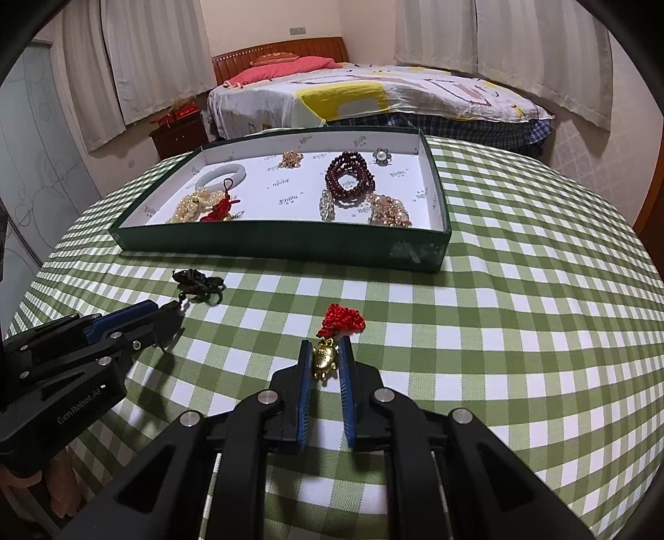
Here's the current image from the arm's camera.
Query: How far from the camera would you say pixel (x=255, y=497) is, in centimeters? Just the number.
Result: 4.0
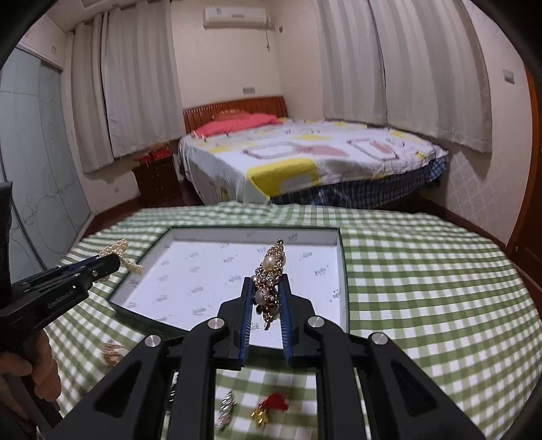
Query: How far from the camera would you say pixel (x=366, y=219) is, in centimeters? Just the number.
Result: 42.7
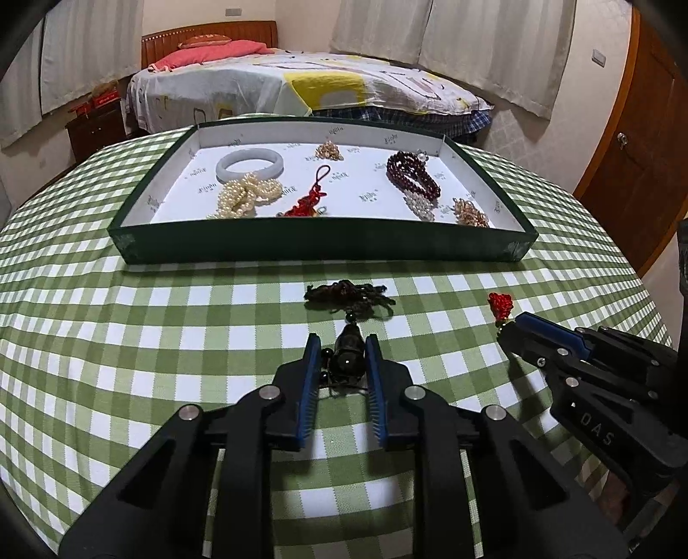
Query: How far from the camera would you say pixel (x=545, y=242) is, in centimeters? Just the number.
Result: 24.2
